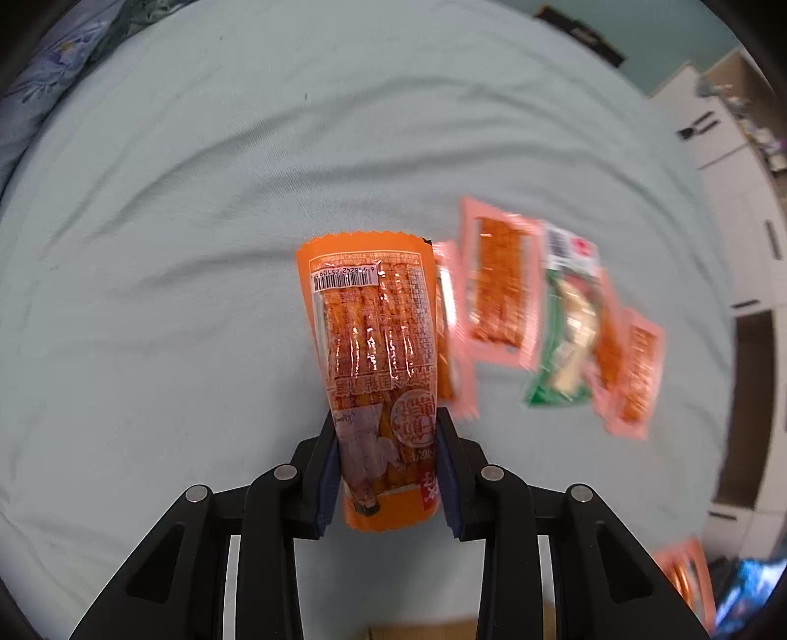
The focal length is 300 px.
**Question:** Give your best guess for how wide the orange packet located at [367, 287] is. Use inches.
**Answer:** It's about 1.5 in across.

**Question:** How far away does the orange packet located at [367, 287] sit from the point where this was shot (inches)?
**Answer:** I'd estimate 3.8 in.

